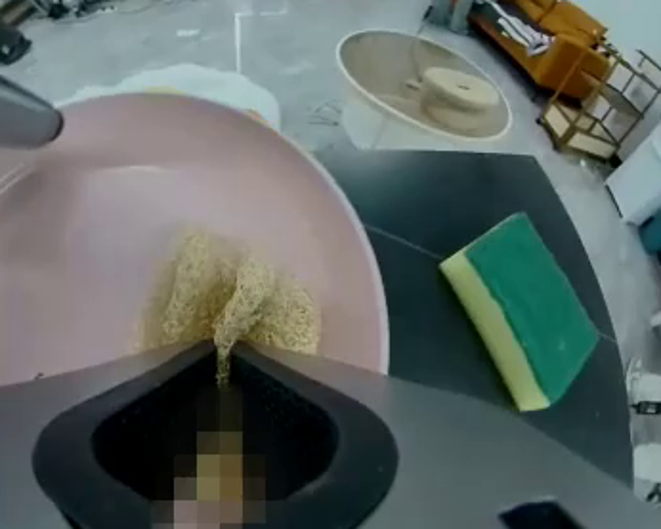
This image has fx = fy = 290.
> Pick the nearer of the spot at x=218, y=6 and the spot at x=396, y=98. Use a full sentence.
The nearer to the camera, of the spot at x=218, y=6 and the spot at x=396, y=98, is the spot at x=396, y=98.
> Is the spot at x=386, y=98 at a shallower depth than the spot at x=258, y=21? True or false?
true
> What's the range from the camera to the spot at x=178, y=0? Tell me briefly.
The depth of the spot at x=178, y=0 is 148 cm.
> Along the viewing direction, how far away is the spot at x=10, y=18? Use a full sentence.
From the viewpoint of this photo, the spot at x=10, y=18 is 90 cm away.
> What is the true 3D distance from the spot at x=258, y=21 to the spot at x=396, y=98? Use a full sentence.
The spot at x=258, y=21 and the spot at x=396, y=98 sit about 129 cm from each other.
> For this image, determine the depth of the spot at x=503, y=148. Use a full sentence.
From the lens, the spot at x=503, y=148 is about 135 cm away.
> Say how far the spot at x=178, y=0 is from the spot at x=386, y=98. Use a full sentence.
Going straight from the spot at x=178, y=0 to the spot at x=386, y=98 covers 204 cm.
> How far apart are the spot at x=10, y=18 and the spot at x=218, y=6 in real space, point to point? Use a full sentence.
The direct distance between the spot at x=10, y=18 and the spot at x=218, y=6 works out to 213 cm.
